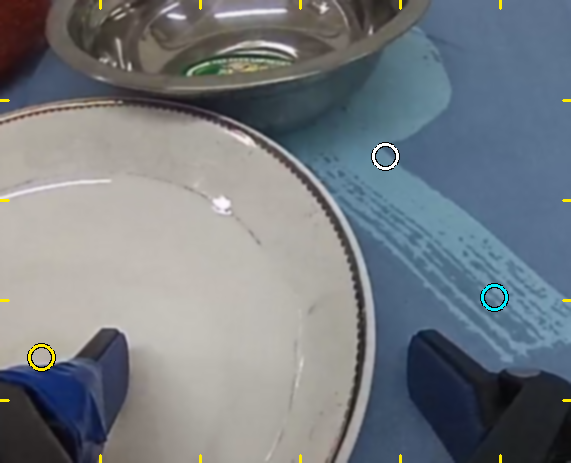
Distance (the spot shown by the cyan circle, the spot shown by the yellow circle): 0.130 m.
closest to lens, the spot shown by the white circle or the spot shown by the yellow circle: The spot shown by the yellow circle.
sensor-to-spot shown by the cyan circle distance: 0.180 m.
